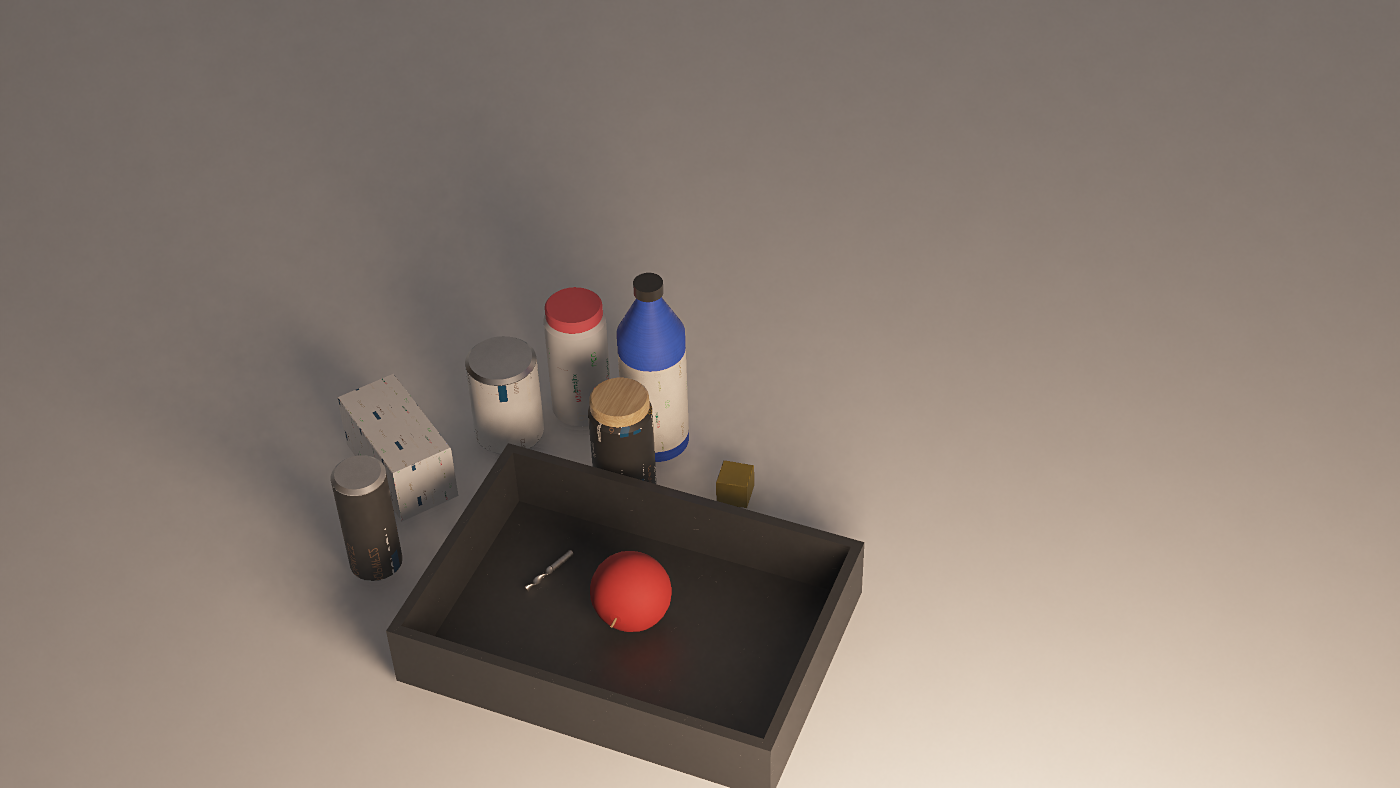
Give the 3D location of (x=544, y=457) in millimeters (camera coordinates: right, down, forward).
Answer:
(-157, 64, 1968)

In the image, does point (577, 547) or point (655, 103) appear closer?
point (577, 547)

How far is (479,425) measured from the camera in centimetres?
205.8

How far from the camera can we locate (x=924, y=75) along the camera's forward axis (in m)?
2.556

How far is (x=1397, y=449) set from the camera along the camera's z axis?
2.053 metres

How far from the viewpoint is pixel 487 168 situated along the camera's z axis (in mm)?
2434

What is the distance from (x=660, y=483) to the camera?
6.699 ft

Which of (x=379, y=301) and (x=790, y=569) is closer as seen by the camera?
(x=790, y=569)

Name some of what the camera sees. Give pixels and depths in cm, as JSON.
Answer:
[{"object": "cube", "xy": [735, 483], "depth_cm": 199.5}]

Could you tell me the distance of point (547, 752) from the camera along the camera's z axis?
5.909 ft

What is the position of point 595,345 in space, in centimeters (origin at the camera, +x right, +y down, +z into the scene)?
(-10.8, -5.0, 202.6)

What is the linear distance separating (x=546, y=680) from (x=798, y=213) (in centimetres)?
80.1

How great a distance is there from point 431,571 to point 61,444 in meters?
0.506

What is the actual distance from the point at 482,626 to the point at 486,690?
4.09 inches

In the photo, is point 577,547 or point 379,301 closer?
point 577,547

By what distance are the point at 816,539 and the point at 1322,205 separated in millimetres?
865

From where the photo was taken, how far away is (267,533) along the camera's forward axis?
200.4 cm

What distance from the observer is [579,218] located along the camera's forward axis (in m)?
2.359
